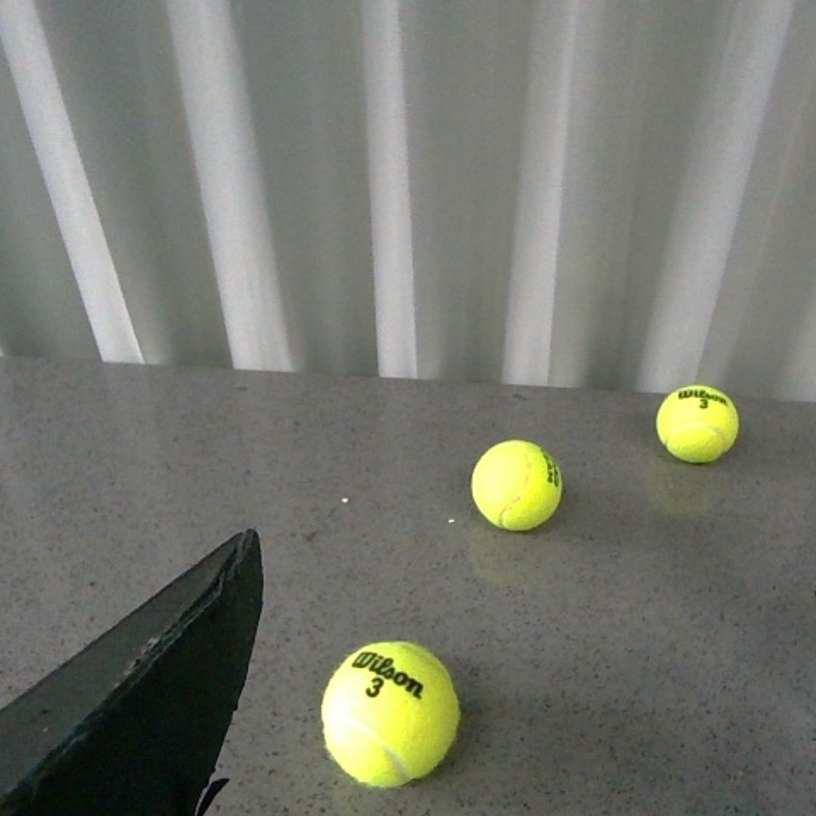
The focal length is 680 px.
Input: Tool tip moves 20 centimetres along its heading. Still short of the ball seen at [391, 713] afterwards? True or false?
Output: False
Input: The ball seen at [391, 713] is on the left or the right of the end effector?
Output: Left
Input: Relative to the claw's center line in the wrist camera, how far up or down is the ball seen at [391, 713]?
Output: Down 20.7 centimetres
